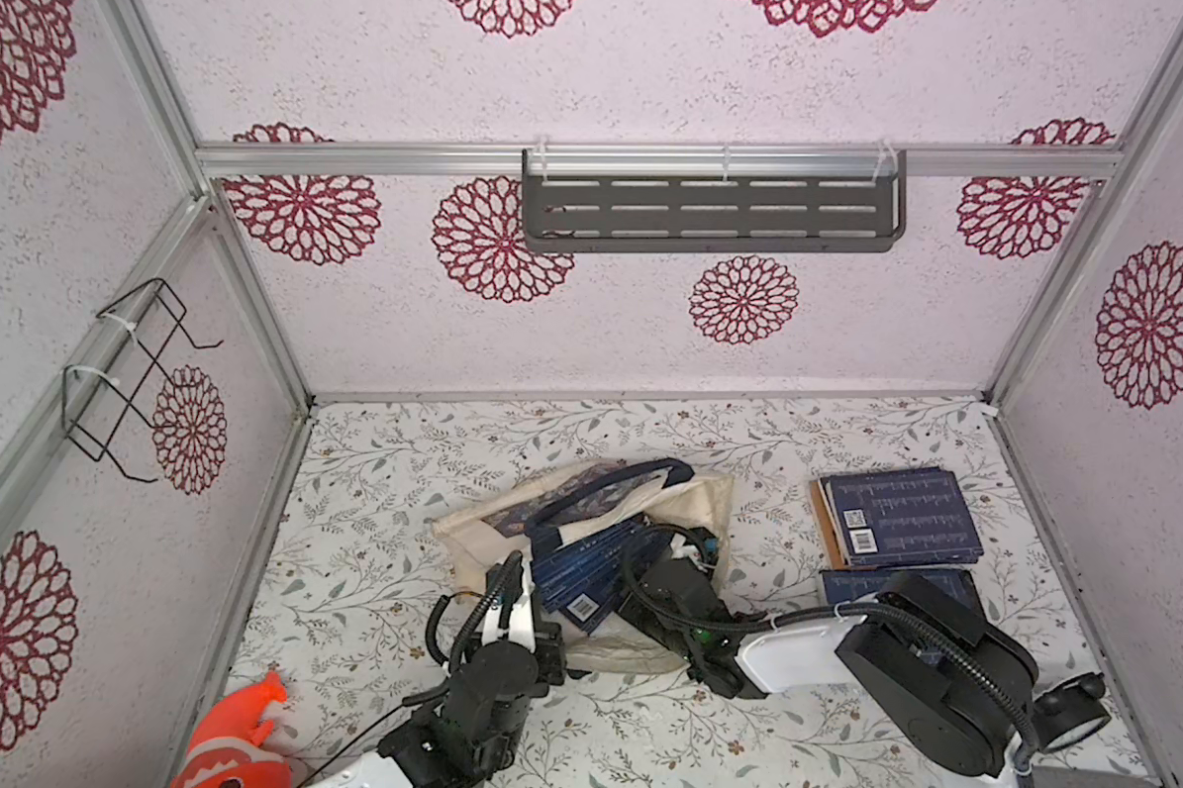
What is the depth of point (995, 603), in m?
0.991
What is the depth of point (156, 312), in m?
0.850
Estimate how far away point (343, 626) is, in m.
0.973
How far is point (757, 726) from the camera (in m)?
0.886
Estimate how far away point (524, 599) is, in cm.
70.8
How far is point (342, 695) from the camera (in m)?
0.909
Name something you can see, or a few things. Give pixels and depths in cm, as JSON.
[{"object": "blue grid cover book", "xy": [920, 516], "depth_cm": 101.4}, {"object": "red plastic object", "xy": [229, 772], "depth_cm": 76.6}]
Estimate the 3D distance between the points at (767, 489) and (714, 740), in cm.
39.9
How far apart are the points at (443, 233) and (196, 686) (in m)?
0.697
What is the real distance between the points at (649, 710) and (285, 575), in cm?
53.5
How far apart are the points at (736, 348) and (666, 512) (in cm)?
37.1
